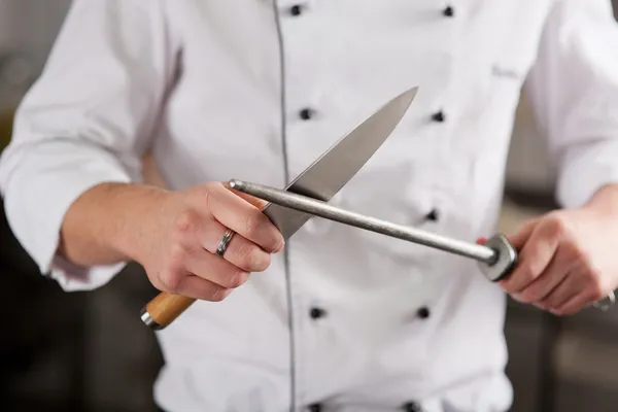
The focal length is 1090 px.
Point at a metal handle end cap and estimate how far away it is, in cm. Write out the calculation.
Pixel: (501, 259)
Endpoints: (494, 281), (504, 236)
Span in the image = sqrt((504 - 494)**2 + (281 - 236)**2) = 46 px
Actual span ~ 3.7 cm
Depth = focal length * actual span / span in the image = 1090 * 3.7 / 46 = 87.7 cm
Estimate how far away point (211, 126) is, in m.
0.940
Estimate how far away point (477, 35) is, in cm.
95.9
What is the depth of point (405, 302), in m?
0.974
